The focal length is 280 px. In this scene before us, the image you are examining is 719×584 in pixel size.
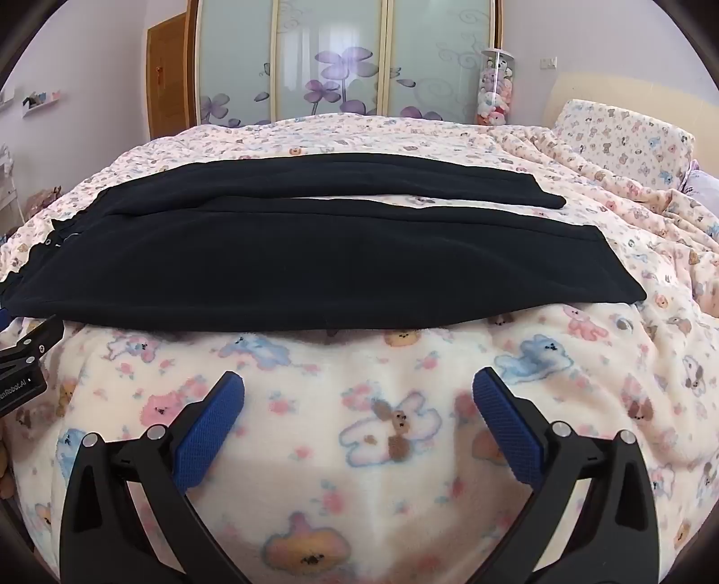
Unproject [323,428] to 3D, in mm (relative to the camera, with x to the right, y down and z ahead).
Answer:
(-15, 57, 107)

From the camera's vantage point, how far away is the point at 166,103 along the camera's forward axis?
188.7cm

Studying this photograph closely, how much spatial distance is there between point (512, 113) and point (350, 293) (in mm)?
2069

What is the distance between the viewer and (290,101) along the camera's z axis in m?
1.725

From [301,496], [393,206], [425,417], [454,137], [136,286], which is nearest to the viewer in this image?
[301,496]

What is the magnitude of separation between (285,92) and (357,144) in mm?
1630

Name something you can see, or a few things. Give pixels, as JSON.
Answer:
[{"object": "pillow", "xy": [620, 135]}]

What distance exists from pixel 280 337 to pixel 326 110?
7.128ft

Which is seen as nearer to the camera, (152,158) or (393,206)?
(393,206)

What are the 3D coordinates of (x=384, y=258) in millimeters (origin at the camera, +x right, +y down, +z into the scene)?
(19, -26, 208)

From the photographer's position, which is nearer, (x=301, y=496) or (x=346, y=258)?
(x=301, y=496)

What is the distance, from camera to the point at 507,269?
195 millimetres

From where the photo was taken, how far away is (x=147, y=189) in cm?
30.6

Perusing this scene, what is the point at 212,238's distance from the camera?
221mm

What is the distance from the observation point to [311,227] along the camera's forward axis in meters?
0.237

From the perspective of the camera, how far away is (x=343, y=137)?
71.1 cm

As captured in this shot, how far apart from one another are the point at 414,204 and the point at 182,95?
8.391ft

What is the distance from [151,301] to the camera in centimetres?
16.7
